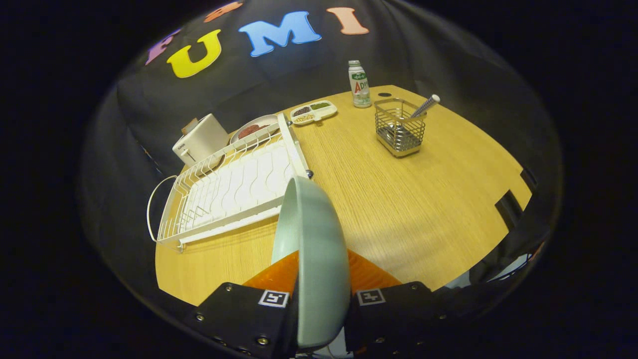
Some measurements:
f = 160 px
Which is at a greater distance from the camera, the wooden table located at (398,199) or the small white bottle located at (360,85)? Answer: The small white bottle is more distant.
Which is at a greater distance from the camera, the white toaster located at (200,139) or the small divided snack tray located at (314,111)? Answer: The small divided snack tray is more distant.
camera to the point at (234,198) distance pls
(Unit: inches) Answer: Roughly 13.6 inches from the viewpoint.
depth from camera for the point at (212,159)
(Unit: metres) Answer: It's roughly 0.415 metres from the lens.
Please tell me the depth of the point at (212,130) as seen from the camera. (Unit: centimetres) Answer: Around 45.0 centimetres.
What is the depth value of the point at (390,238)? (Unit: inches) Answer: Maybe 8.1 inches.
